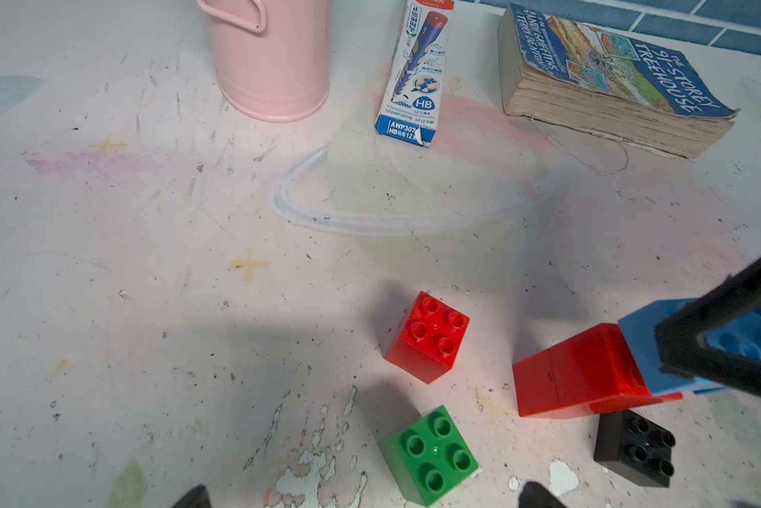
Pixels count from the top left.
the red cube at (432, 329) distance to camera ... 189 mm
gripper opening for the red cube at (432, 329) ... 33 mm
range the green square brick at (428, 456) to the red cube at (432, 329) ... 60 mm
